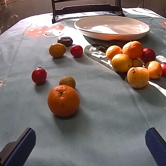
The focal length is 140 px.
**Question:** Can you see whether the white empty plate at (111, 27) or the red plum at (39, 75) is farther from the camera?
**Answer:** white empty plate

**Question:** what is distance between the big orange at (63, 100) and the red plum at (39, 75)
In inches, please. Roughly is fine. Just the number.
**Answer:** 4

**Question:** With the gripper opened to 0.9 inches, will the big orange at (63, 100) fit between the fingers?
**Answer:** no

